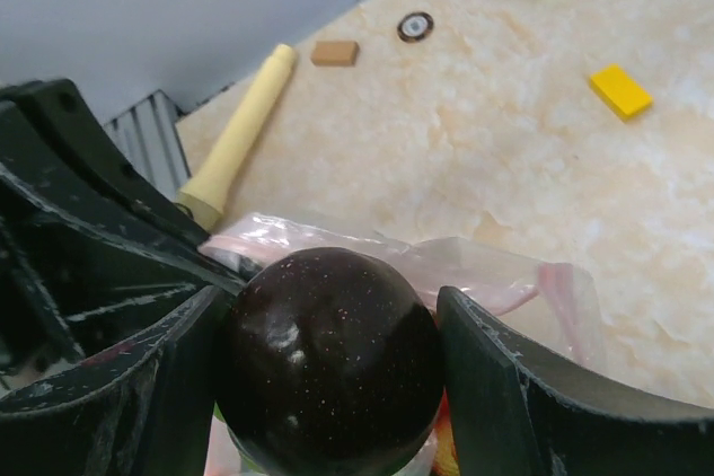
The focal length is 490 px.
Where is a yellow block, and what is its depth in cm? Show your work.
Location: (615, 87)
Opposite edges: (600, 71), (641, 112)
Size in the image = √((641 − 600)² + (112 − 71)²) = 58 px
Actual size ≈ 5.1 cm
Distance = focal length × actual size / size in the image = 490 × 5.1 / 58 = 43.1 cm
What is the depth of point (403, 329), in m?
0.118
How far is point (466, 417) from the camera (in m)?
0.113
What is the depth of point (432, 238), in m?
0.430
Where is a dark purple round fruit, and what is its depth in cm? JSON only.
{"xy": [328, 380], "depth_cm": 10.7}
